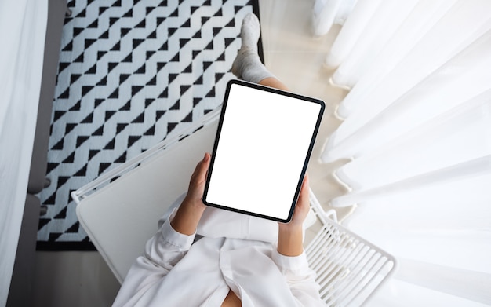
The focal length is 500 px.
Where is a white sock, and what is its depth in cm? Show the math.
Pixel: (249, 52)
Endpoints: (249, 13), (251, 82)
Apparent span = sqrt((251 - 249)^2 + (82 - 13)^2) = 69 px
Real span ≈ 23.1 cm
Distance from the camera = focal length * real span / apparent span = 500 * 23.1 / 69 = 167.4 cm
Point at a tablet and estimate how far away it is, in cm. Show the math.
Pixel: (261, 151)
Endpoints: (244, 212), (278, 89)
Apparent span = sqrt((278 - 244)^2 + (212 - 89)^2) = 128 px
Real span ≈ 28.7 cm
Distance from the camera = focal length * real span / apparent span = 500 * 28.7 / 128 = 112.1 cm
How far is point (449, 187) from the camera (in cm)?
121.4
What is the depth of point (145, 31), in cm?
218.3
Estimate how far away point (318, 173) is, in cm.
200.7
